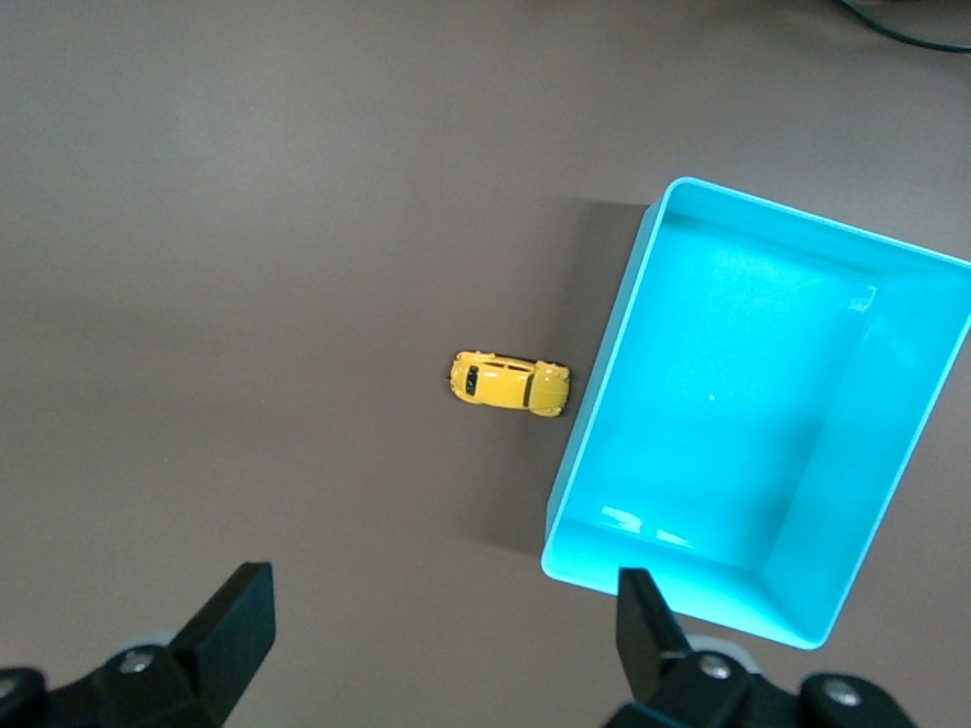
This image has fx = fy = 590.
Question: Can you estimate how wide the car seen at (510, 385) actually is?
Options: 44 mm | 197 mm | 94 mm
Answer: 44 mm

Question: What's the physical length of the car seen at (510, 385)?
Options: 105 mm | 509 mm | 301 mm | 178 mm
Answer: 105 mm

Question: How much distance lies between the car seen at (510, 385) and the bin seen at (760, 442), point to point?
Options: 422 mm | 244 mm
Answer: 244 mm

